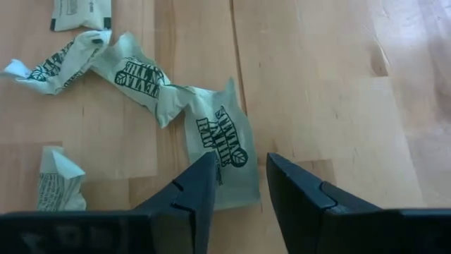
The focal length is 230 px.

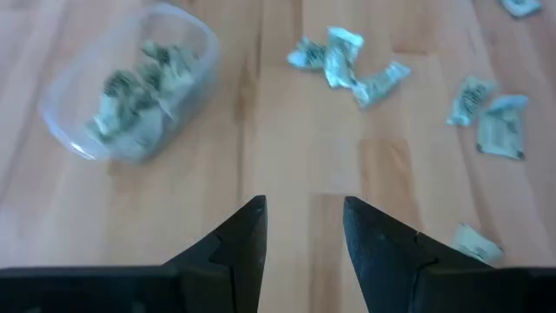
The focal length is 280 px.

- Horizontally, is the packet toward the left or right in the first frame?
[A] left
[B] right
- A
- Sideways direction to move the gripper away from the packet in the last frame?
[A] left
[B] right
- A
